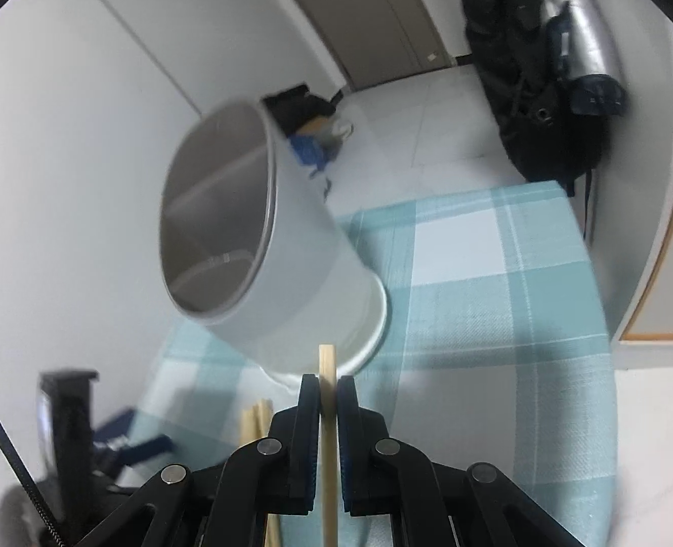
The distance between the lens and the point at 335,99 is 220 cm.
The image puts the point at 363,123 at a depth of 167 cm.
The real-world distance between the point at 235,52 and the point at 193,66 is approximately 34 cm.
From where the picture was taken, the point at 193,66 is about 115 cm away.
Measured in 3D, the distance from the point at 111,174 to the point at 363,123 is 135 cm.
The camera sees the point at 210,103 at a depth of 126 cm.
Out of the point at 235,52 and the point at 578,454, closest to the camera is the point at 578,454.
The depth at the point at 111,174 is 88 cm.
